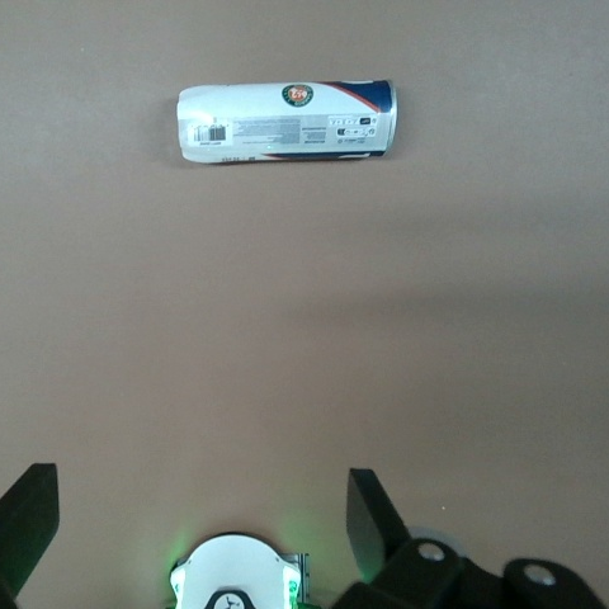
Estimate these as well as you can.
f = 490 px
* **gripper-frame offset to the can located at (341,119) (cm):** 11.2 right, 21.6 up and 32.4 forward
